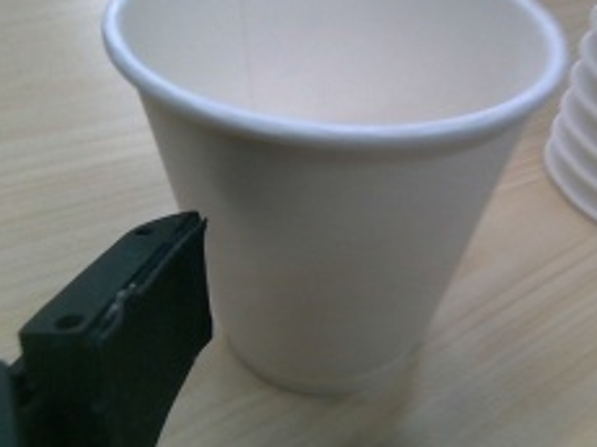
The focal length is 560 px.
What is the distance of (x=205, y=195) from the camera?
0.093 meters

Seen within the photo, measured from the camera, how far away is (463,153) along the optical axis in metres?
0.080

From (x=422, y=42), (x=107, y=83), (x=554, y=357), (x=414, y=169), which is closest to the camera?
(x=414, y=169)

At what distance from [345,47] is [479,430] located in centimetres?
10.9

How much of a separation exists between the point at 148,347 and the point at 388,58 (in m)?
0.103

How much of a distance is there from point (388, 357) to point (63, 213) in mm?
126

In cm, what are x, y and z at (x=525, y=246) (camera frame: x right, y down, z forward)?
(8.2, 0.8, 19.5)

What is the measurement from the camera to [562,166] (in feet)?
0.690

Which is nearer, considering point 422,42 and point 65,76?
point 422,42

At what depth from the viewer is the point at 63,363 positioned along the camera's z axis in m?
0.068

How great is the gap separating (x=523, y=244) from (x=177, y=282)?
148mm

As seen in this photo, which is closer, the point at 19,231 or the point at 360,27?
the point at 360,27

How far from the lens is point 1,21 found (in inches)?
12.23

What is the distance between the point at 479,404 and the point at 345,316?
0.056m

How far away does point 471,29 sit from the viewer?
12.1 centimetres

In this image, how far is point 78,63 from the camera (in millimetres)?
281

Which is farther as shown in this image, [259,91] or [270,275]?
[259,91]

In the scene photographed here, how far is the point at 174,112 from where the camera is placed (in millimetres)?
80

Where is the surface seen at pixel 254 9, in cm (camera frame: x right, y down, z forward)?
(-1.0, -5.3, 13.9)

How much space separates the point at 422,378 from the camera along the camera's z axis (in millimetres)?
156

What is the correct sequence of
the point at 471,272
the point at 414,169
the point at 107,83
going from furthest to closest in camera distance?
the point at 107,83, the point at 471,272, the point at 414,169

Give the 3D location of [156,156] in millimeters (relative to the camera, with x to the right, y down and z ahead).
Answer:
(-55, -27, 229)

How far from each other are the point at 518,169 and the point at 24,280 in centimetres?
18.7
